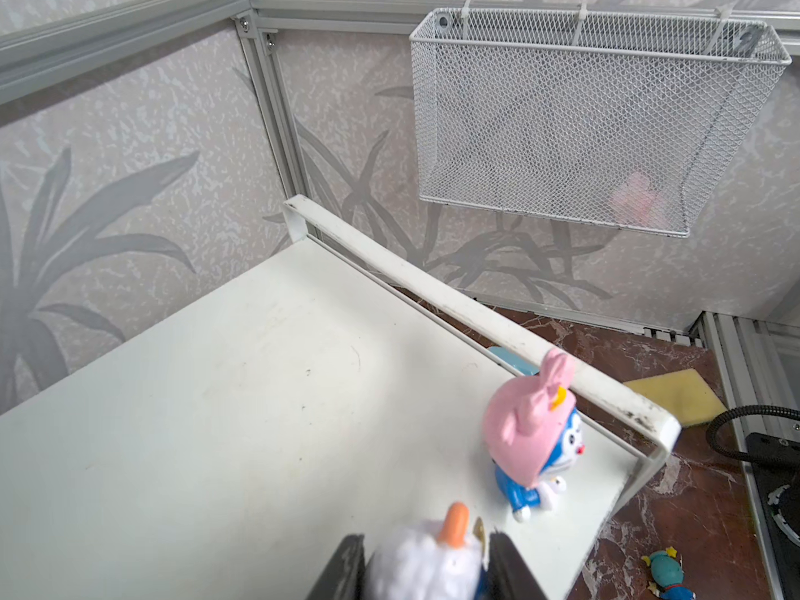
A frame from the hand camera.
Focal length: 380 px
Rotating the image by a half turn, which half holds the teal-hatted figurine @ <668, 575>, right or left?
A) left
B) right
A) left
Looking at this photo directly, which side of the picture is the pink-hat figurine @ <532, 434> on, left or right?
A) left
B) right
B) right
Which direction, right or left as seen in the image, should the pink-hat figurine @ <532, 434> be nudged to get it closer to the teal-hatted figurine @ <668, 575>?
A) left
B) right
B) right
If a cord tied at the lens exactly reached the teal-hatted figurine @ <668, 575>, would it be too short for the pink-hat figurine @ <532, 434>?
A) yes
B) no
B) no
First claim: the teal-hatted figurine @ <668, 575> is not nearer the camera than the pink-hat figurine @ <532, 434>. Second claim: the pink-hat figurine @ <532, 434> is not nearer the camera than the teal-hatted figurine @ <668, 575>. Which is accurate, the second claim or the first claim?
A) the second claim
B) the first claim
B) the first claim
